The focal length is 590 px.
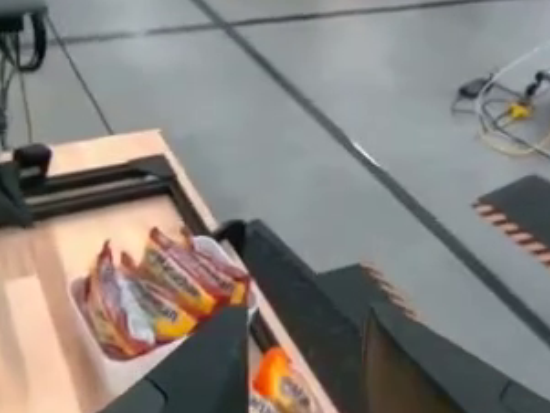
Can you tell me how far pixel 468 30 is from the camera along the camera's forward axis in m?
4.115

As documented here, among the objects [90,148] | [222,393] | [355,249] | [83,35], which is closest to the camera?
[222,393]

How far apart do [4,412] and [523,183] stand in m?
2.617

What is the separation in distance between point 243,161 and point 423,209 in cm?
78.0

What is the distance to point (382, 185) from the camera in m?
2.603

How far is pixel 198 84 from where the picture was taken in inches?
118.55

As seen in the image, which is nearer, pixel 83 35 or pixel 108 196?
pixel 108 196

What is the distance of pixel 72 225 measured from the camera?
85.2 centimetres

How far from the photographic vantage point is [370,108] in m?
3.100

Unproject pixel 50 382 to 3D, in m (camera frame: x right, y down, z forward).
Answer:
(-0.255, 0.200, 0.656)

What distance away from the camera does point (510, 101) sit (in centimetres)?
339.3

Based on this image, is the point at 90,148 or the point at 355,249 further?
the point at 355,249

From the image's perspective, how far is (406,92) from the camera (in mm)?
3305

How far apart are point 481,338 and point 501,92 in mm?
1911

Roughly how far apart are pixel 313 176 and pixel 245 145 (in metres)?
0.344

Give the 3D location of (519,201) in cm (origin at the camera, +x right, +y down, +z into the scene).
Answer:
(107.4, -1.8, 266.6)

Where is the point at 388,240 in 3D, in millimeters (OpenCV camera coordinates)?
(437, 132, 2328)

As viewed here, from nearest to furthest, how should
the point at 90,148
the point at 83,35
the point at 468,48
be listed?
the point at 90,148, the point at 83,35, the point at 468,48

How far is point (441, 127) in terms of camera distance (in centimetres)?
307.9

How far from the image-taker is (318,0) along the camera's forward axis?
162.18 inches

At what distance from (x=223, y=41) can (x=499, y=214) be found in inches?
71.45

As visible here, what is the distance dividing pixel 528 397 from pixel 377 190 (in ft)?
8.282
